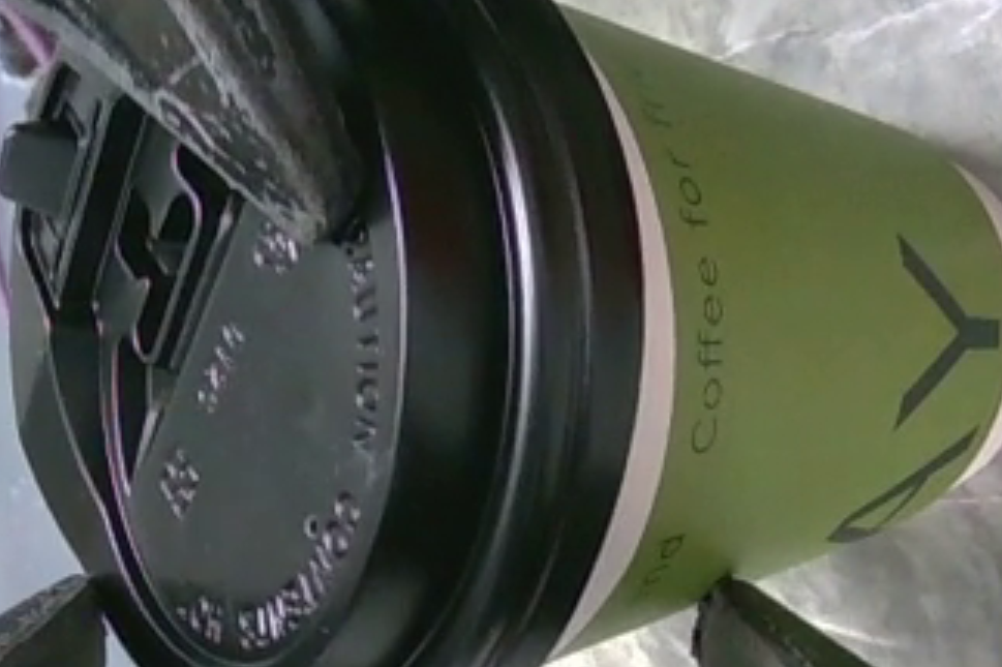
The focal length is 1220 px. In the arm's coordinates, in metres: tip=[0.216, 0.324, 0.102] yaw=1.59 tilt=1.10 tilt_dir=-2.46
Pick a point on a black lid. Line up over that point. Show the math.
Black lid: at (327, 463)
Going straight down, the gripper lands at: (407, 606)
Gap right in the picture ≈ 0.028 m (as if seen from straight overhead; perspective puts the point's pixel left of the landing spot)
Gap up in the picture ≈ 0.021 m
Picture right, in the arm's axes = (cos(yaw), sin(yaw)) = (cos(1.59), sin(1.59)) = (-0.019, 1.000)
Picture up, in the arm's axes = (-sin(yaw), cos(yaw)) = (-1.000, -0.019)
Move = gap right · picture right + gap up · picture up = 0.028 · (-0.019, 1.000) + 0.021 · (-1.000, -0.019) = (-0.022, 0.028) m
Target = tip + move = (0.216, 0.324) + (-0.022, 0.028) = (0.194, 0.352) m
Distance to move = √((-0.022)² + 0.028²) = 0.036 m
Lined up before the move (within 0.02 m)? 0.036 ≥ 0.02, so no
